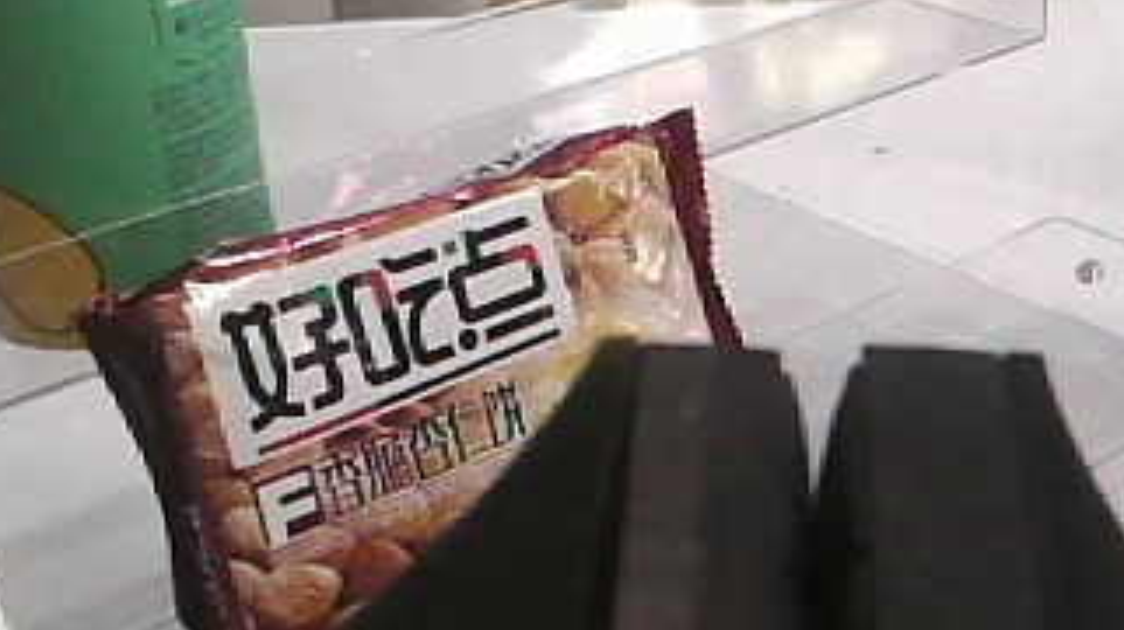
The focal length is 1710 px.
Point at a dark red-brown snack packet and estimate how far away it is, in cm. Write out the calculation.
Pixel: (323, 386)
Edges: (159, 490), (723, 300)
Size in pixels = √((723 - 159)² + (490 - 300)²) = 595 px
Real size ≈ 13.3 cm
Depth = focal length · real size / size in pixels = 1710 · 13.3 / 595 = 38.2 cm
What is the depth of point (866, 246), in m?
0.643
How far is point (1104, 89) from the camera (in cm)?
79.2
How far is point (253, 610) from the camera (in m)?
0.338
